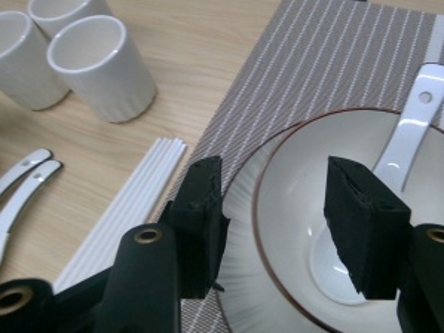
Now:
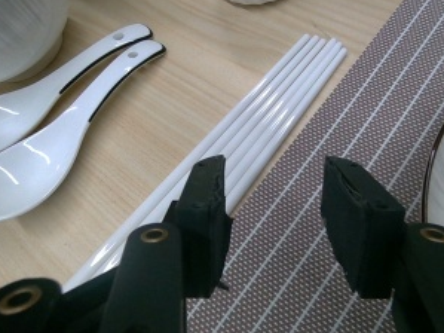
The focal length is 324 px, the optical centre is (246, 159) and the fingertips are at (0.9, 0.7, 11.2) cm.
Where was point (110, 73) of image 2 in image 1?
[22, 191]
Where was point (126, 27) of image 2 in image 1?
[32, 153]
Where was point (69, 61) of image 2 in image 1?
out of view
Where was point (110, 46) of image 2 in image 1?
[20, 172]
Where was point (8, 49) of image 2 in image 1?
out of view
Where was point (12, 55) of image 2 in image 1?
out of view
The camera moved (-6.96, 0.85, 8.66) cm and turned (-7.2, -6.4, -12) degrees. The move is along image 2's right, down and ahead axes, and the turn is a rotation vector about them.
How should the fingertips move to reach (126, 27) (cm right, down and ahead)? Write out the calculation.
Same point in image 1: (32, 153)
Lens distortion: small
Corrected for the turn = (32, 153) rotated by (7.2, 6.4, 12) degrees = (87, 75)
Shift in y = 75 - 27 = 48 px
Pixels from centre = 75 - 159 = -84 px
Depth = (focal length × move down - pixels from centre × move ahead) / shift = (324 × 0.85 - (-84) × 8.66) / 48 = (275.4 - (-727.44)) / 48 = 1002.84 / 48 = 20.9 cm
Right of the camera = (x - centre x) × depth / focal length = (126 - 246) × 20.9 / 324 = -7.7 cm
Down from the camera = (y - centre y) × depth / focal length = (27 - 159) × 20.9 / 324 = -8.5 cm
From the fingertips = (right, down, depth) - fingertips = (-7.7, -8.5, 20.9) - (0.9, 0.7, 11.2) = (-8.6, -9.2, 9.7) cm
Would the fingertips close on that exact spot? no
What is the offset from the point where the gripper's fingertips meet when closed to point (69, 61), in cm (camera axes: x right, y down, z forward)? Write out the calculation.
Same point in image 1: out of view, so can't triangulate
Estimated depth ≈ 19.4 cm
Right of the camera = (x - centre x) × depth / focal length = (69 - 246) × 19.4 / 324 = -10.6 cm
Down from the camera = (y - centre y) × depth / focal length = (61 - 159) × 19.4 / 324 = -5.9 cm
From the fingertips = (right, down, depth) - fingertips = (-10.6, -5.9, 19.4) - (0.9, 0.7, 11.2) = (-11.5, -6.6, 8.2) cm
Would the fingertips close on that exact spot? no
